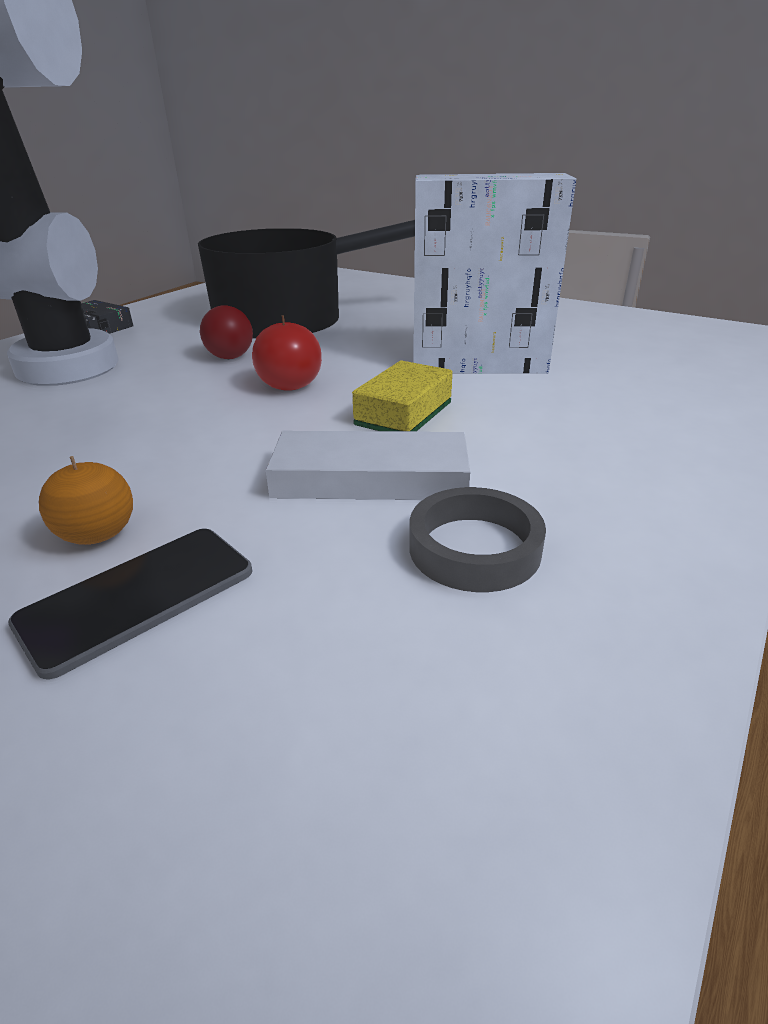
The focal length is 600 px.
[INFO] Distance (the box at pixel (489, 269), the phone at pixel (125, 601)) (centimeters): 51.8
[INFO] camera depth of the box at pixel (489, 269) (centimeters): 67.4
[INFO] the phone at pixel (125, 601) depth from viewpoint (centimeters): 39.5
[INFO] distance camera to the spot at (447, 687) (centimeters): 34.3
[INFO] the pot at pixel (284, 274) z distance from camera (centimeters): 82.2
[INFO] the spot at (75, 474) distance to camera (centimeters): 43.4
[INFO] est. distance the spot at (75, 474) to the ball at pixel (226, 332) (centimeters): 37.6
